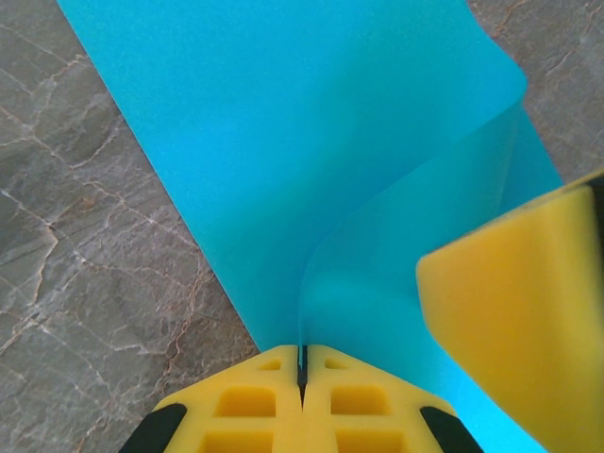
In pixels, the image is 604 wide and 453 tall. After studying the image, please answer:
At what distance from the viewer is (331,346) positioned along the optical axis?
96mm

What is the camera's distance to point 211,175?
0.303 ft

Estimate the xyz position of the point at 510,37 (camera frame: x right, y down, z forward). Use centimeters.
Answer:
(6.0, -5.3, 10.3)

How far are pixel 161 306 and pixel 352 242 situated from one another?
0.051 metres

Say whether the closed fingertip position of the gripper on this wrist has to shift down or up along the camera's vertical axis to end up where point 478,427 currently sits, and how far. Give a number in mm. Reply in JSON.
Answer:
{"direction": "down", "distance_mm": 21}

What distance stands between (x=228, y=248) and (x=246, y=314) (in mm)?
17

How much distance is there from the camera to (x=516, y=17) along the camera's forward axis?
0.103 m

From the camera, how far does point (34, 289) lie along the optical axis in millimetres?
89

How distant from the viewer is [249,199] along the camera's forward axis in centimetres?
9.3

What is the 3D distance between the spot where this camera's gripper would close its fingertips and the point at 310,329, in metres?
0.009

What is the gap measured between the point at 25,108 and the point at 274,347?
0.083 meters

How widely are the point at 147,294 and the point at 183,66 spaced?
57 mm

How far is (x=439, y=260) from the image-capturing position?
0.067 m

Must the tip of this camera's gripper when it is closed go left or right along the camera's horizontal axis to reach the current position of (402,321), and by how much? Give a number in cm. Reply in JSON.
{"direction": "right", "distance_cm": 2.6}

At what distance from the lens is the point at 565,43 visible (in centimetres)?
10.5

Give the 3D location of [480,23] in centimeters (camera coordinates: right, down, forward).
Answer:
(5.1, -5.7, 10.2)

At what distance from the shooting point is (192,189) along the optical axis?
0.302 feet

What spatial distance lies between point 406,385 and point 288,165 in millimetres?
57

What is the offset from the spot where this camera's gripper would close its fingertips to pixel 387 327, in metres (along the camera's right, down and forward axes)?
(0.022, -0.008, 0.004)

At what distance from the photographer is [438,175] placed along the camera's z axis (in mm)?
99

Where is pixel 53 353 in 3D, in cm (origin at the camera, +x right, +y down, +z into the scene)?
(-5.9, 3.0, 8.9)

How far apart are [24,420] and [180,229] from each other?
0.058 m
